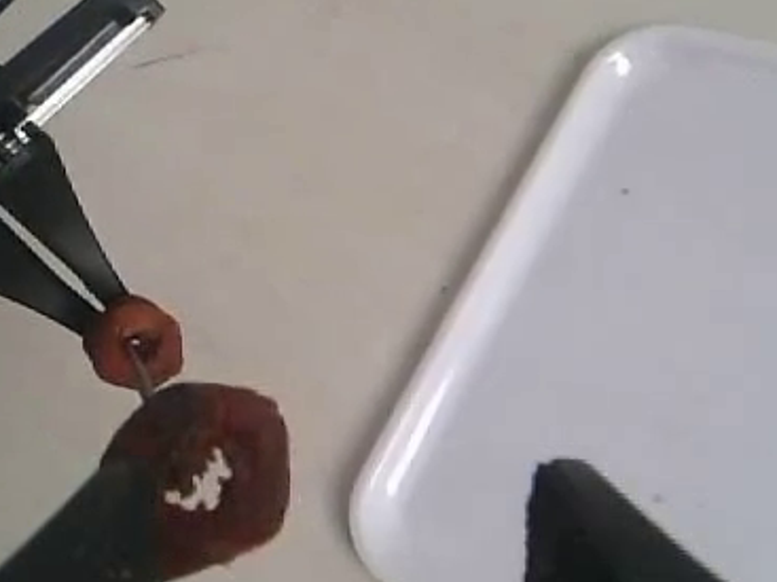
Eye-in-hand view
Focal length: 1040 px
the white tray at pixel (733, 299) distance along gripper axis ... 26 cm
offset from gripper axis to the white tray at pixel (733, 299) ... 15 cm to the right; 8 cm down
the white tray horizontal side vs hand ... Right
